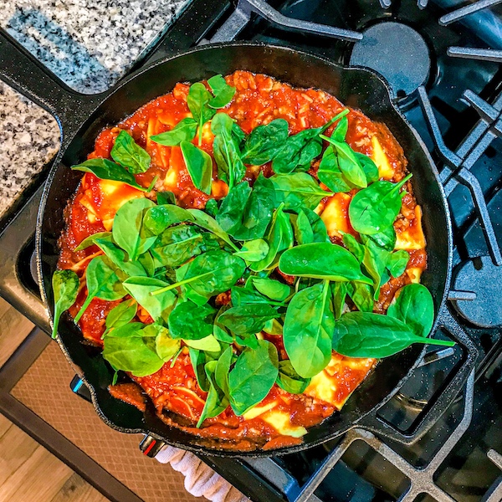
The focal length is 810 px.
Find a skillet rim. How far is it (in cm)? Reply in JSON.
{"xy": [209, 449], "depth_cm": 59.5}
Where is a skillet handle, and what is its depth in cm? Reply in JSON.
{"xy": [437, 398], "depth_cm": 60.9}
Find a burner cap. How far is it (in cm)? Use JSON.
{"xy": [394, 55], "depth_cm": 63.4}
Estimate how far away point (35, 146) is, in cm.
67.5
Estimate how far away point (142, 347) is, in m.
0.58
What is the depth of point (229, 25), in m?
0.61
